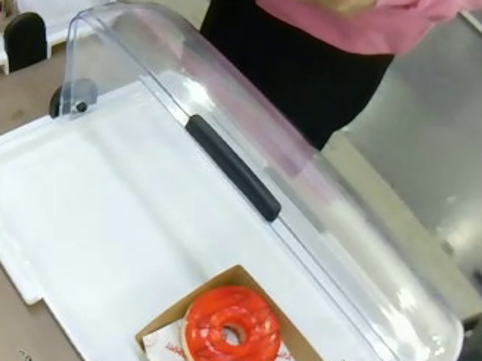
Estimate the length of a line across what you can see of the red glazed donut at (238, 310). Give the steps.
True size ≈ 8.9 cm
Opposite edges: (184, 335), (280, 335)
Size in the image = 280 - 184 = 96 px
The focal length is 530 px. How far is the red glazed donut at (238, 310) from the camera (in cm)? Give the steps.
Depth = focal length · true size / size in the image = 530 · 8.9 / 96 = 49.1 cm
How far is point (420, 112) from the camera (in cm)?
219.5
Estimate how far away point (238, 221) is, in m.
0.570
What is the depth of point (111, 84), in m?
0.587
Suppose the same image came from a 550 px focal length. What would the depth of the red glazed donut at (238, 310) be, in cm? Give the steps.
Depth = focal length · true size / size in the image = 550 · 8.9 / 96 = 51.0 cm
